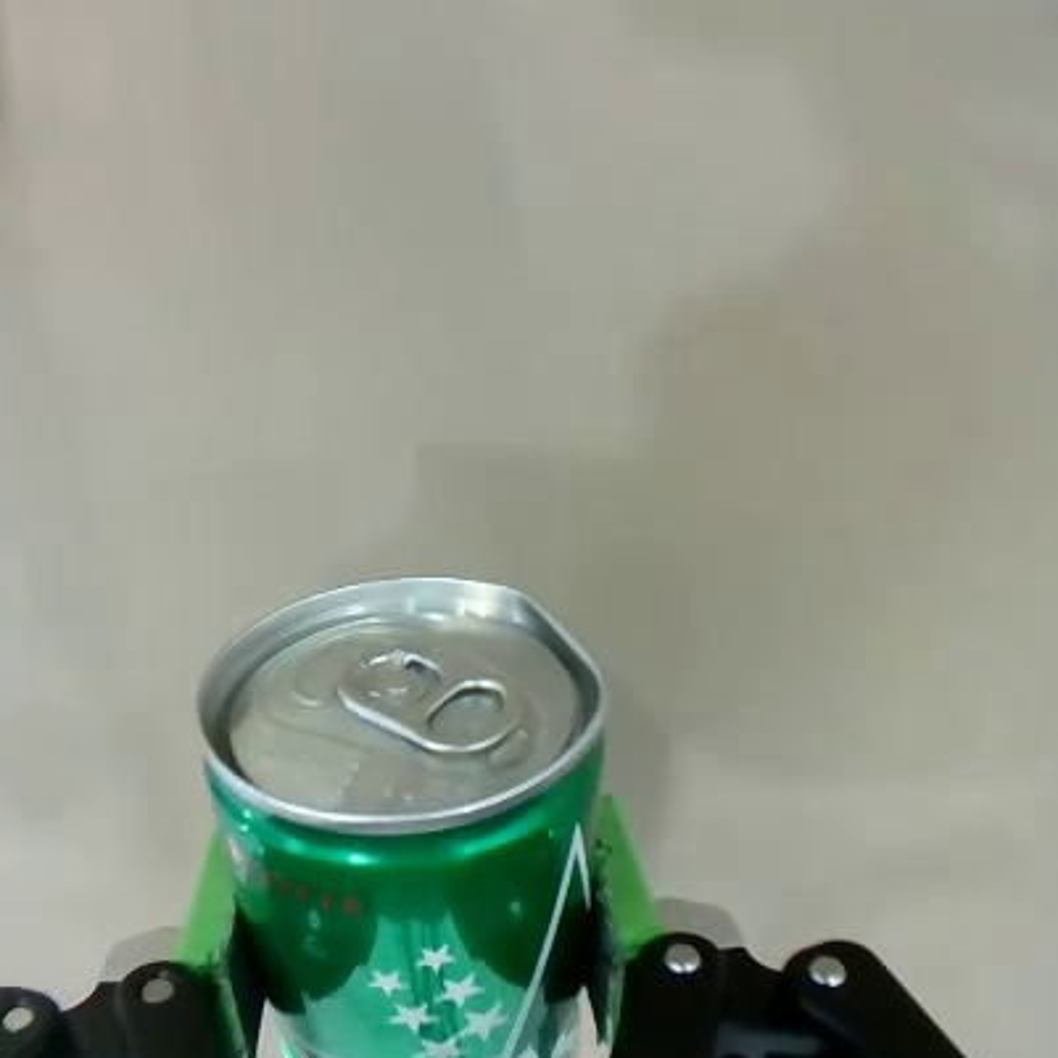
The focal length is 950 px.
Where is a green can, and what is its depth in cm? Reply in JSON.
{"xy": [399, 729], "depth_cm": 11.7}
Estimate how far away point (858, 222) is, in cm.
13.0
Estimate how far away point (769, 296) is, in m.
0.141
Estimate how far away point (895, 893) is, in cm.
19.0
